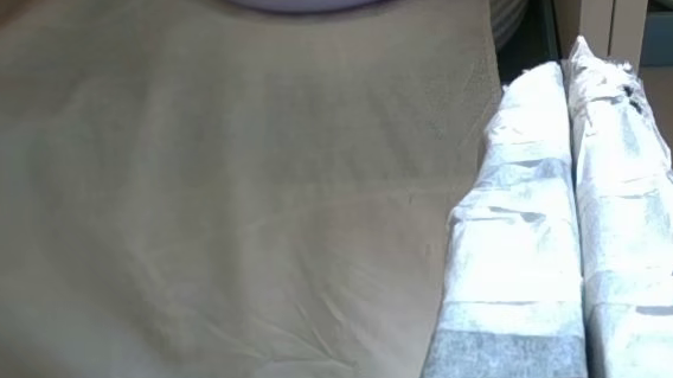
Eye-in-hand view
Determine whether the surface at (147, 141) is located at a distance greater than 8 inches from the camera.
yes
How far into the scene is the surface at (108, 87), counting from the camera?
0.427 metres, roughly.
